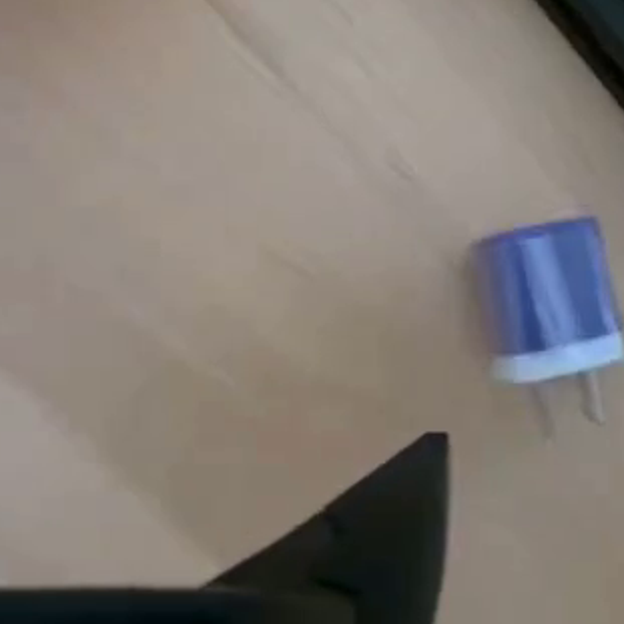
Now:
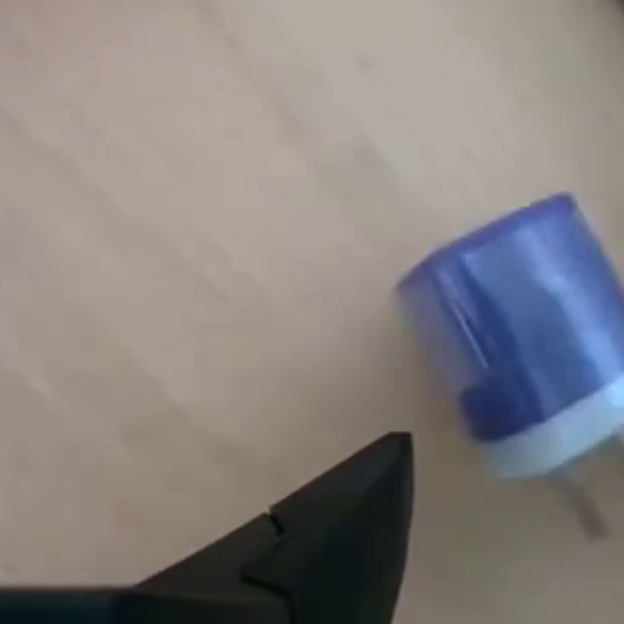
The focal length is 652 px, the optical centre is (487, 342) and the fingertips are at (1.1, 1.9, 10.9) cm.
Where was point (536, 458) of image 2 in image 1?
[522, 373]
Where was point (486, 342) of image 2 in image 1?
[517, 302]
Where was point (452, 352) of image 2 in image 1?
[491, 309]
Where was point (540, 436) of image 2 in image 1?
[529, 359]
